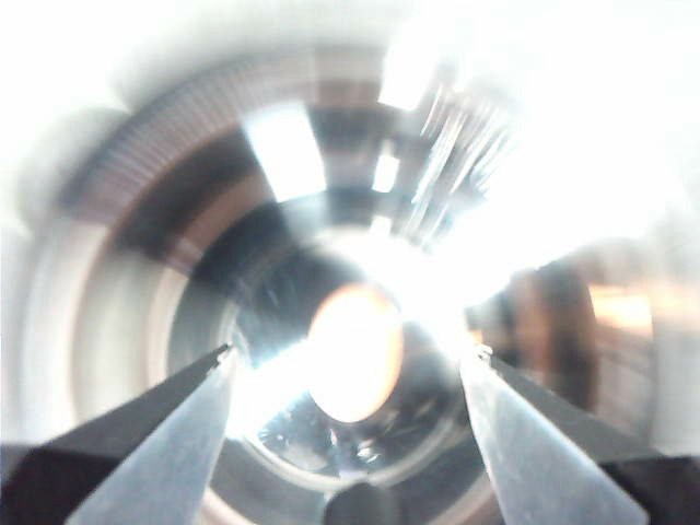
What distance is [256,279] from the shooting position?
0.876ft

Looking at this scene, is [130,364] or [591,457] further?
[130,364]

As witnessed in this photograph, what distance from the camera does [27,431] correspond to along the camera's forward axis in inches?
6.76

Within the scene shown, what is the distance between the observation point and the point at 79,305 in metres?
0.189

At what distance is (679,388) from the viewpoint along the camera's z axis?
0.182 metres

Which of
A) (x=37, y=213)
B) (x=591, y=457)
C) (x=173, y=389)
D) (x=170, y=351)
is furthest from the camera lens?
(x=170, y=351)

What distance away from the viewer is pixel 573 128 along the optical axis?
0.205m

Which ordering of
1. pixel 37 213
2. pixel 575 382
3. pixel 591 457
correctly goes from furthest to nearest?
pixel 575 382 → pixel 37 213 → pixel 591 457

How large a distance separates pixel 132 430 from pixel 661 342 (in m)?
0.184

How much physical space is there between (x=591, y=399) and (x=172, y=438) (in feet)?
0.564

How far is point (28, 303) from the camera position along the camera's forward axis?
17.6 cm

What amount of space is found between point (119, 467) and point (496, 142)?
184mm

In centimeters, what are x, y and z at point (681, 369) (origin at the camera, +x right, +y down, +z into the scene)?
(12.0, 4.0, 18.3)

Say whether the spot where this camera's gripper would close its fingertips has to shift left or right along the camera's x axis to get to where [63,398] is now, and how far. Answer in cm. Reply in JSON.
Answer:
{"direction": "left", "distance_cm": 10.7}

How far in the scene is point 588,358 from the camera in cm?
20.3

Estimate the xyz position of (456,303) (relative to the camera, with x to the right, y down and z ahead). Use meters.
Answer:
(0.053, 0.023, 0.268)

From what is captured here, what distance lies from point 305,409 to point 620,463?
0.668ft

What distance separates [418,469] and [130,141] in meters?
0.199

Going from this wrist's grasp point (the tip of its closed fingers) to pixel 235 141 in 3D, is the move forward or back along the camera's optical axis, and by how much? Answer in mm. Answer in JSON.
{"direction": "forward", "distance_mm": 75}

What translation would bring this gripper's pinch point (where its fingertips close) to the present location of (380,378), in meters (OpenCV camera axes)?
(0.011, 0.036, 0.126)

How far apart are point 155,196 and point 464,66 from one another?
139mm

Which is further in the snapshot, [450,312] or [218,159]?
[450,312]

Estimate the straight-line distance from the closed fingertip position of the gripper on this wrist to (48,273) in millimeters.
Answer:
122

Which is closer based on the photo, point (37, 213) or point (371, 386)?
point (37, 213)

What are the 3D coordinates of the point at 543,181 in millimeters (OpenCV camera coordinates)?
(76, -33, 204)

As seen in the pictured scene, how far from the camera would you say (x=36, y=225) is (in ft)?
0.573

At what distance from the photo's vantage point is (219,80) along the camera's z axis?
0.196m
